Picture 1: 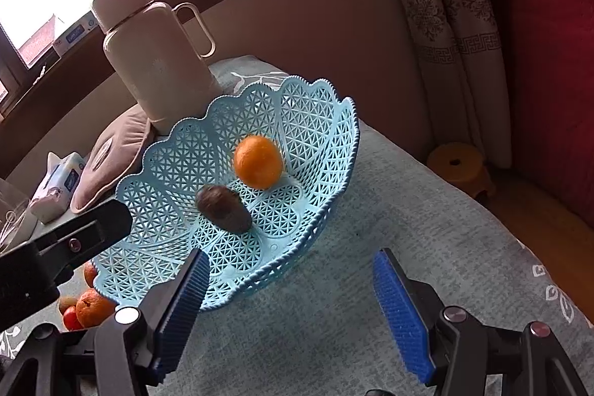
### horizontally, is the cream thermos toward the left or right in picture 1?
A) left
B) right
A) left

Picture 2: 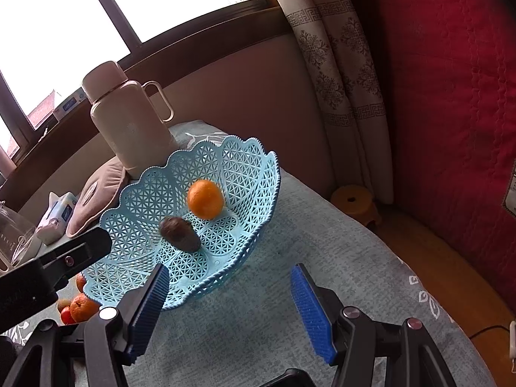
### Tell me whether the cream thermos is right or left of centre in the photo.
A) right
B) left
B) left

